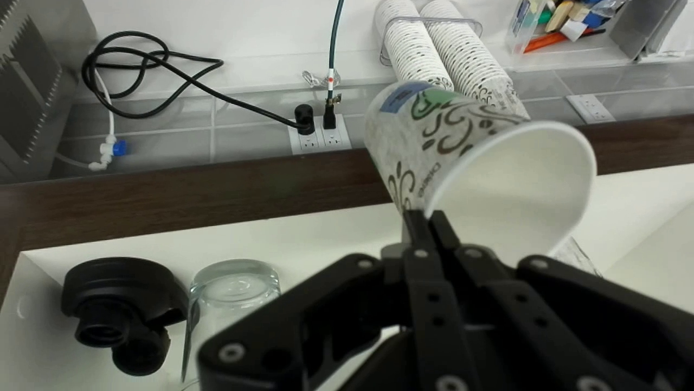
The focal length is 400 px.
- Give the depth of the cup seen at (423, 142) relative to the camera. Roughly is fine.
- 18 centimeters
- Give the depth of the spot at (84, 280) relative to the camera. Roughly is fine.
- 26 centimeters
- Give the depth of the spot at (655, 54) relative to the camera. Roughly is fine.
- 103 centimeters
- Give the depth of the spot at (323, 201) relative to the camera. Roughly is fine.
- 28 centimeters
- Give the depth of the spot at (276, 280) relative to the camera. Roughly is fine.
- 33 centimeters
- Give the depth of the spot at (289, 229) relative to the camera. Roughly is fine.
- 29 centimeters
